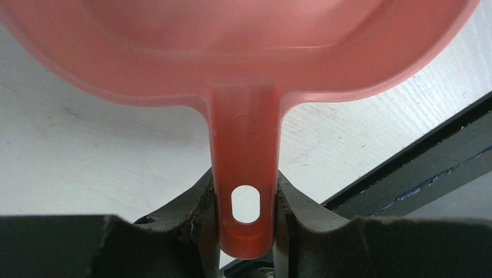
Prompt: Depth reading at the pink dustpan? Round it.
Response: approximately 4 in

Prompt: Planning a pinch grasp on the handle: how wide is it? Round it.
Response: approximately 1 in

Prompt: Depth to the handle, please. Round it.
Response: approximately 4 in

